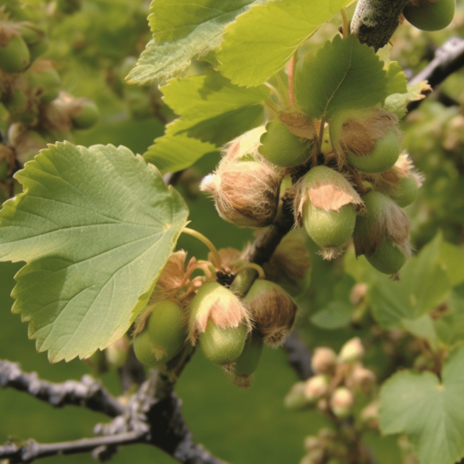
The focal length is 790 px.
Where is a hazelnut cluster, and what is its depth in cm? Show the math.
Position in the image: (324, 181)
Opposite edges: (221, 160), (413, 198)
Span in pixels = √((413 − 221)² + (198 − 160)²) = 196 px
Actual span ≈ 5.2 cm
Distance = focal length × actual span ÷ span in pixels = 790 × 5.2 ÷ 196 = 21.0 cm
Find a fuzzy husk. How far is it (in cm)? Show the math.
Position in the image: (244, 184)
Opposite edges: (241, 136), (248, 226)
Span in pixels = √((248 − 241)² + (226 − 136)²) = 90 px
Actual span ≈ 2.5 cm
Distance = focal length × actual span ÷ span in pixels = 790 × 2.5 ÷ 90 = 21.9 cm
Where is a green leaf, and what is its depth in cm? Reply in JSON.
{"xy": [278, 31], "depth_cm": 19.5}
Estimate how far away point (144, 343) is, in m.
0.220
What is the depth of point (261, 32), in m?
0.194
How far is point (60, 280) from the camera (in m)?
0.218
